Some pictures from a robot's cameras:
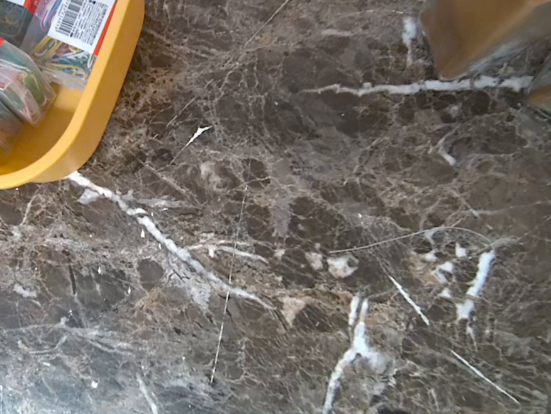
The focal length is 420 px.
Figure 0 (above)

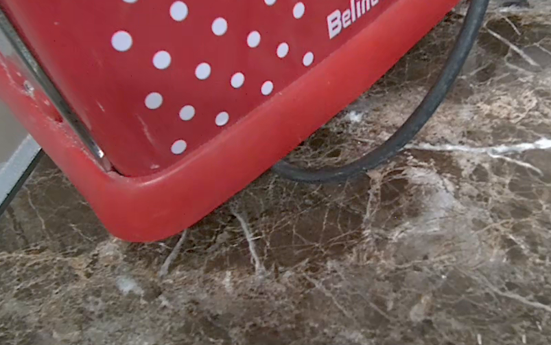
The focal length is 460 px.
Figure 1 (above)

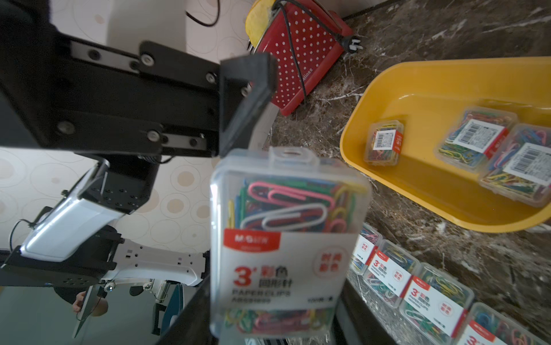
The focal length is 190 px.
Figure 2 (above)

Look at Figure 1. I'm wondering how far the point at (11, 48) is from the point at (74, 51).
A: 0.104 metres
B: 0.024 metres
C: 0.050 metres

B

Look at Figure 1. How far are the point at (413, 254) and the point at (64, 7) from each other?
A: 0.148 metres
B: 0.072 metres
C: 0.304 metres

A

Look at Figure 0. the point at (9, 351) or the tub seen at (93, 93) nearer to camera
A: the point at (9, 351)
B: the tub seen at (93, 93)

B

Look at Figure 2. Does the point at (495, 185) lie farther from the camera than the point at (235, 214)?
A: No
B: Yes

B

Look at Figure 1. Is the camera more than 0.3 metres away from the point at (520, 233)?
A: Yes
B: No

B

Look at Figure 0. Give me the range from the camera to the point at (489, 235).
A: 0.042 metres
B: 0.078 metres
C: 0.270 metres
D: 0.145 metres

C

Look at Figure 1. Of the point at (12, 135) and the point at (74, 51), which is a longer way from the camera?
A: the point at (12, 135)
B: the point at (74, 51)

A

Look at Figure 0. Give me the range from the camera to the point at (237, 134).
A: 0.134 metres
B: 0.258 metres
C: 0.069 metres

B

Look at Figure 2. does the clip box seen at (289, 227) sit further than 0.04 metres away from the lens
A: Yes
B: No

A

